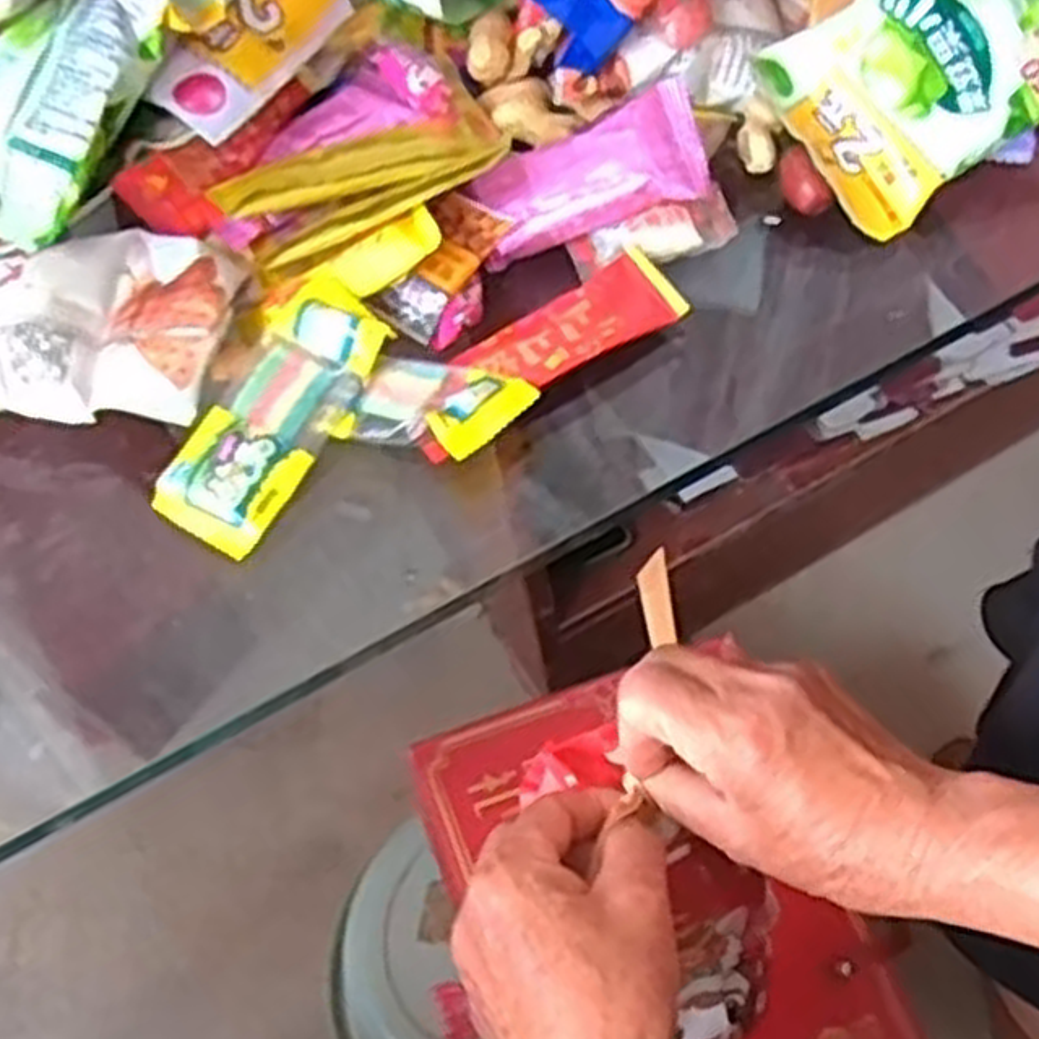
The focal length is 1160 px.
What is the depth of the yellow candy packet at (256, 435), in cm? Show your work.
Edges: (351, 293), (191, 538)
Real size: about 9.8 cm
Size in pixels = sqrt((351 - 191)^2 + (538 - 293)^2) = 293 px
Depth = focal length * real size / size in pixels = 1160 * 9.8 / 293 = 38.8 cm
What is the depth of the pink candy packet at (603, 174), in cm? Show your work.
Edges: (470, 198), (695, 119)
Real size: about 8.8 cm
Size in pixels = sqrt((695 - 470)^2 + (198 - 119)^2) = 238 px
Depth = focal length * real size / size in pixels = 1160 * 8.8 / 238 = 42.9 cm
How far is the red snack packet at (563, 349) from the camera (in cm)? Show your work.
Edges: (420, 446), (672, 284)
Real size: about 10.5 cm
Size in pixels = sqrt((672 - 420)^2 + (446 - 284)^2) = 300 px
Depth = focal length * real size / size in pixels = 1160 * 10.5 / 300 = 40.6 cm
